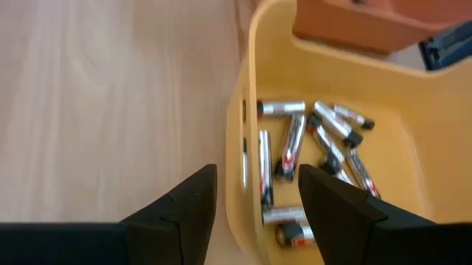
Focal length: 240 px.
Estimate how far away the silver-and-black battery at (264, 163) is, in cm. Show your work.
Real size ≈ 5.4 cm
Edge pixels: (263, 130), (267, 207)
Size in the image = √((267 - 263)² + (207 - 130)²) = 77 px
Depth = focal length · real size / size in the image = 240 · 5.4 / 77 = 16.8 cm
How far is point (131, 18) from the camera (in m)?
0.180
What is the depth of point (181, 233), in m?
0.061
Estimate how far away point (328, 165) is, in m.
0.185
